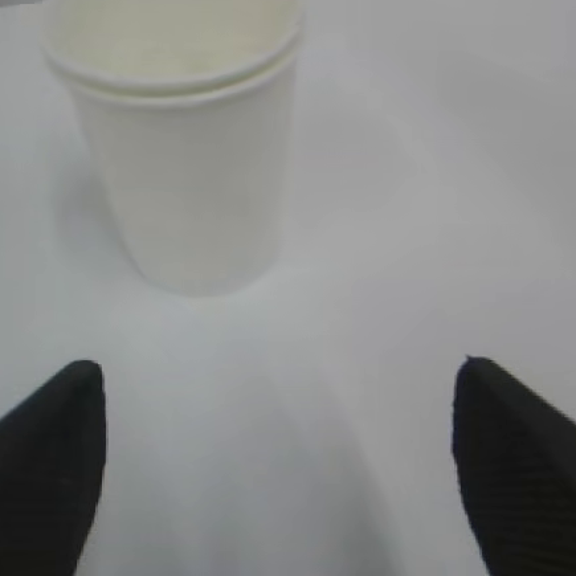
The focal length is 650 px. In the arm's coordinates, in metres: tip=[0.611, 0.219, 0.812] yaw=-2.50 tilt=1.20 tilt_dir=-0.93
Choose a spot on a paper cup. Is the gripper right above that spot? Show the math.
Paper cup: at (182, 119)
Going straight down, the gripper lands at: (279, 545)
Offset right in the image: about -0.024 m
Offset up in the image: about 0.064 m
Image right, in the arm's axes = (cos(yaw), sin(yaw)) = (cos(-2.50), sin(-2.50)) = (-0.801, -0.598)
Image up, in the arm's axes = (-sin(yaw), cos(yaw)) = (0.598, -0.801)
Move = offset right * image right + offset up * image up = -0.024 * (-0.801, -0.598) + 0.064 * (0.598, -0.801) = (0.057, -0.037) m
Goal = tip + move = (0.611, 0.219) + (0.057, -0.037) = (0.668, 0.182) m
Length of the move = sqrt(0.057^2 + (-0.037)^2) = 0.068 m
Lined up (within 0.02 m)? 0.068 >= 0.02, so no
